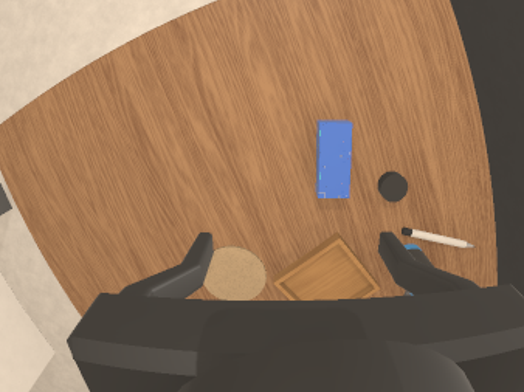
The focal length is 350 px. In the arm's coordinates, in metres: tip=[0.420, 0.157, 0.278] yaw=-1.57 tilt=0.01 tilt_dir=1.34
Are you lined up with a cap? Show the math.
Cap: at (393, 186)
Where the gripper would land: (285, 138)
Gap right in the picture ≈ 0.141 m
Gap up in the picture ≈ -0.057 m
Picture right, in the arm's axes = (cos(yaw), sin(yaw)) = (cos(-1.57), sin(-1.57)) = (0.001, -1.000)
Picture up, in the arm's axes = (-sin(yaw), cos(yaw)) = (1.000, 0.001)
Move = gap right × picture right + gap up × picture up = 0.141 × (0.001, -1.000) + (-0.057) × (1.000, 0.001) = (-0.057, -0.141) m
Target = tip + move = (0.420, 0.157) + (-0.057, -0.141) = (0.363, 0.016) m
Distance to move = √((-0.057)² + (-0.141)²) = 0.152 m
Lined up (within 0.02 m)? 0.152 ≥ 0.02, so no
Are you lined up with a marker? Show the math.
Marker: at (436, 237)
Where the gripper would land: (285, 138)
Gap right in the picture ≈ 0.223 m
Gap up in the picture ≈ -0.136 m
Picture right, in the arm's axes = (cos(yaw), sin(yaw)) = (cos(-1.57), sin(-1.57)) = (0.001, -1.000)
Picture up, in the arm's axes = (-sin(yaw), cos(yaw)) = (1.000, 0.001)
Move = gap right × picture right + gap up × picture up = 0.223 × (0.001, -1.000) + (-0.136) × (1.000, 0.001) = (-0.136, -0.223) m
Target = tip + move = (0.420, 0.157) + (-0.136, -0.223) = (0.284, -0.066) m
Distance to move = √((-0.136)² + (-0.223)²) = 0.261 m
Lined up (within 0.02 m)? 0.261 ≥ 0.02, so no
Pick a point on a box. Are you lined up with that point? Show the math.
Box: at (333, 159)
Where the gripper would land: (285, 138)
Gap right in the picture ≈ 0.058 m
Gap up in the picture ≈ -0.018 m
Picture right, in the arm's axes = (cos(yaw), sin(yaw)) = (cos(-1.57), sin(-1.57)) = (0.001, -1.000)
Picture up, in the arm's axes = (-sin(yaw), cos(yaw)) = (1.000, 0.001)
Move = gap right × picture right + gap up × picture up = 0.058 × (0.001, -1.000) + (-0.018) × (1.000, 0.001) = (-0.018, -0.058) m
Target = tip + move = (0.420, 0.157) + (-0.018, -0.058) = (0.402, 0.099) m
Distance to move = √((-0.018)² + (-0.058)²) = 0.061 m
Lined up (within 0.02 m)? 0.061 ≥ 0.02, so no
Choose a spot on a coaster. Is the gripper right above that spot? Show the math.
Coaster: at (234, 274)
Where the gripper would land: (285, 138)
Gap right in the picture ≈ -0.072 m
Gap up in the picture ≈ -0.198 m
Picture right, in the arm's axes = (cos(yaw), sin(yaw)) = (cos(-1.57), sin(-1.57)) = (0.001, -1.000)
Picture up, in the arm's axes = (-sin(yaw), cos(yaw)) = (1.000, 0.001)
Move = gap right × picture right + gap up × picture up = -0.072 × (0.001, -1.000) + (-0.198) × (1.000, 0.001) = (-0.198, 0.072) m
Target = tip + move = (0.420, 0.157) + (-0.198, 0.072) = (0.222, 0.229) m
Distance to move = √((-0.198)² + 0.072²) = 0.211 m
Lined up (within 0.02 m)? 0.211 ≥ 0.02, so no
